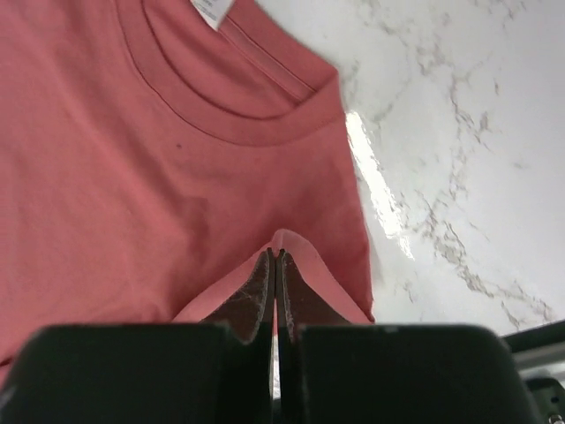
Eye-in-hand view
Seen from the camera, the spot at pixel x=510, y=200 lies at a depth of 9.5 inches.
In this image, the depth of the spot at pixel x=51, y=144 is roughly 10.1 inches.
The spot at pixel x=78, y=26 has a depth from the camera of 9.0 inches.
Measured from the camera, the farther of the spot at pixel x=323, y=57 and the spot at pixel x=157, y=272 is the spot at pixel x=157, y=272.
